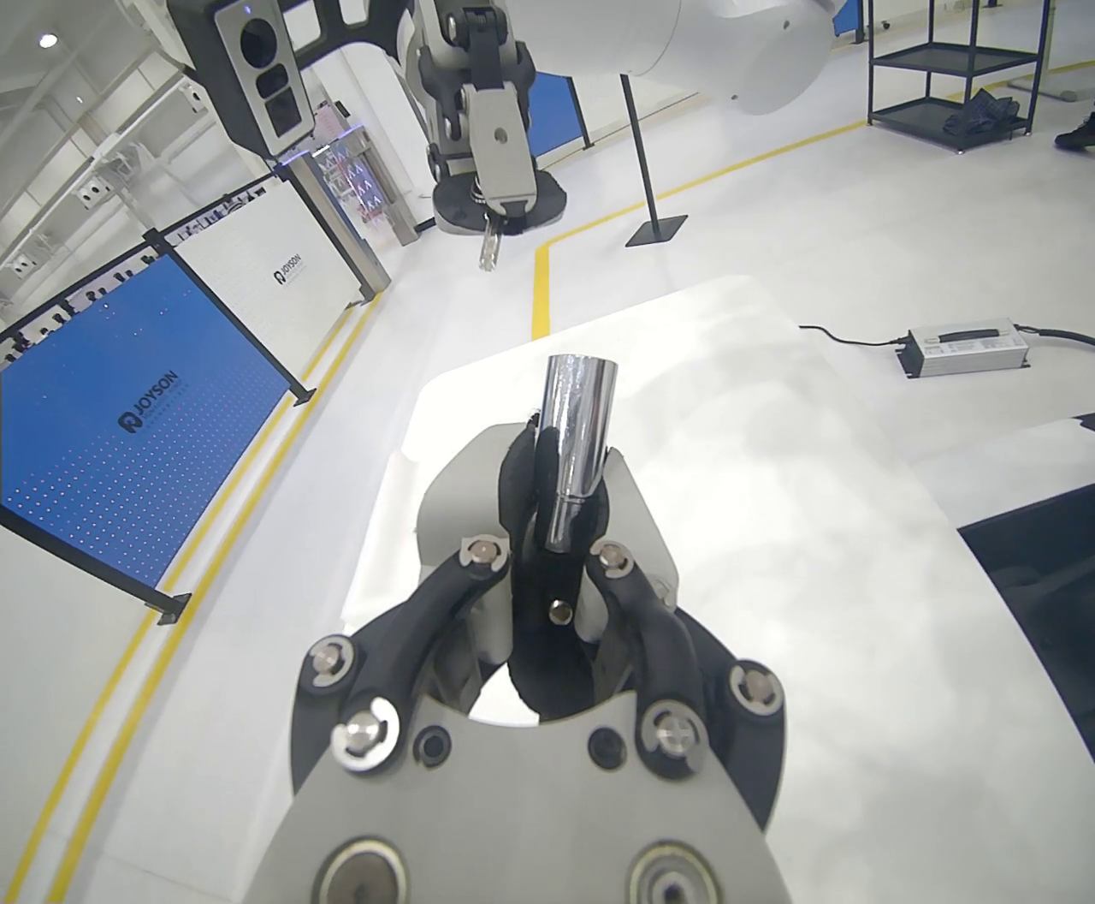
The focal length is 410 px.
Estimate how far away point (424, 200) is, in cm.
462.3
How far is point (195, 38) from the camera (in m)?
0.142
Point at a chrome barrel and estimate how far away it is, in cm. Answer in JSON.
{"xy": [578, 446], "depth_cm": 10.8}
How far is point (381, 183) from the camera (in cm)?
429.9
